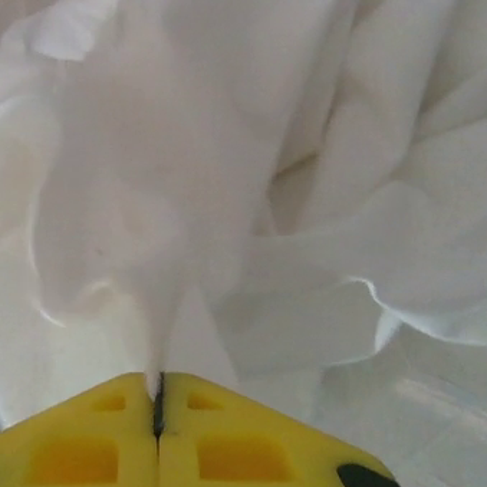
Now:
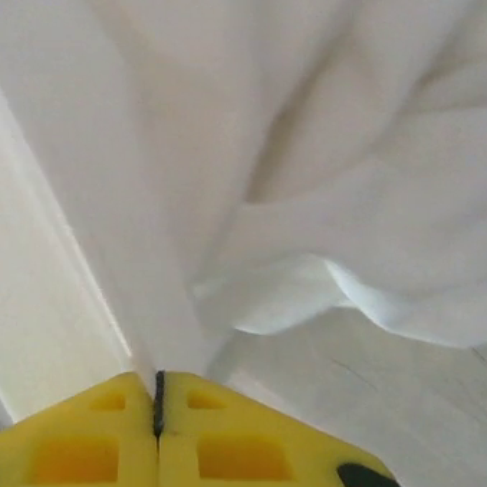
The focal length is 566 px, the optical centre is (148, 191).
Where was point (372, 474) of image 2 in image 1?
on the gripper
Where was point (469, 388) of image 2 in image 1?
out of view
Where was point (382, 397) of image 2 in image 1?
[486, 404]
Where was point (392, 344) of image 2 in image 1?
[483, 350]
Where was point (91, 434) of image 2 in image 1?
on the gripper
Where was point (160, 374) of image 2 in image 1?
on the gripper
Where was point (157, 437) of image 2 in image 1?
on the gripper
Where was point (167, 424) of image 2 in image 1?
on the gripper
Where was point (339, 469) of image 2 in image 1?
on the gripper
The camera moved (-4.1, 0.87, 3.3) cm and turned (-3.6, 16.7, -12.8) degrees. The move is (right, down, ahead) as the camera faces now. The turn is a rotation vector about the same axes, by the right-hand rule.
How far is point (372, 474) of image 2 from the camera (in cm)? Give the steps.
In image 1: it moves with the camera, so can't triangulate
Depth ≈ 6.1 cm
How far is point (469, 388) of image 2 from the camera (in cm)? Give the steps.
In image 1: out of view, so can't triangulate
Depth ≈ 18.0 cm
